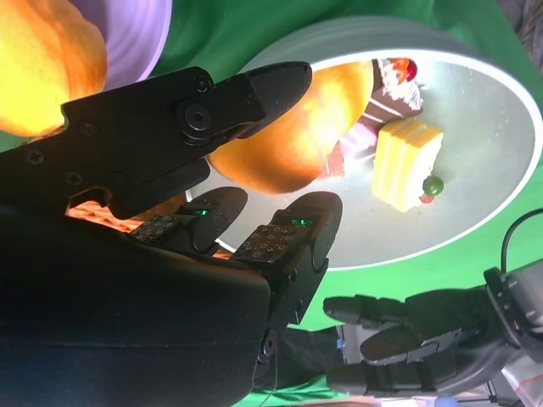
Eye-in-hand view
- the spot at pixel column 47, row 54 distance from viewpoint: 16 cm
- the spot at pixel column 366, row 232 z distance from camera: 29 cm
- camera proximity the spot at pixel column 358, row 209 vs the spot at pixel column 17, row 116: The spot at pixel column 17, row 116
